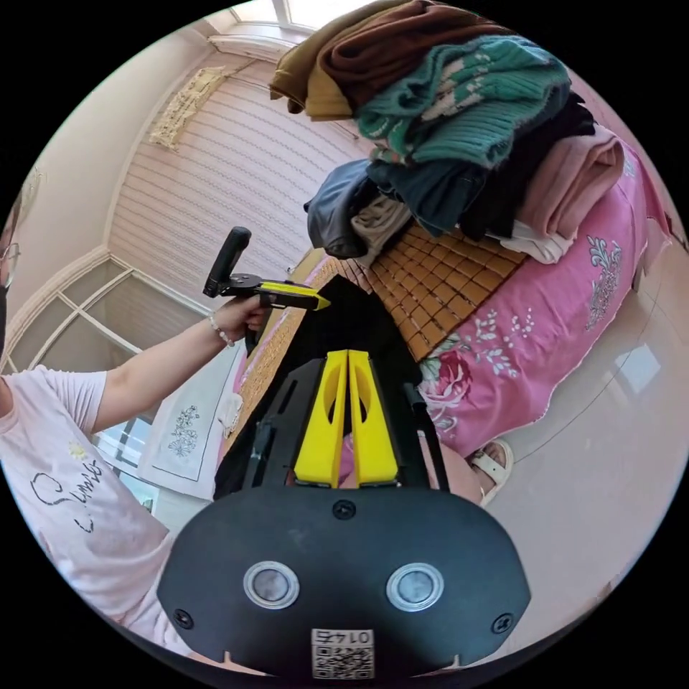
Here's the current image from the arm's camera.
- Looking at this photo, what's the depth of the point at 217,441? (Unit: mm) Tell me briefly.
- In this image, the depth of the point at 217,441 is roughly 1288 millimeters.
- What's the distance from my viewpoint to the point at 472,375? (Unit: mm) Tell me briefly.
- From the lens, the point at 472,375 is about 208 millimeters away.
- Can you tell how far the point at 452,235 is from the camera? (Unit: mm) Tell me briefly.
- Relative to the camera, the point at 452,235 sits at a depth of 295 millimeters.
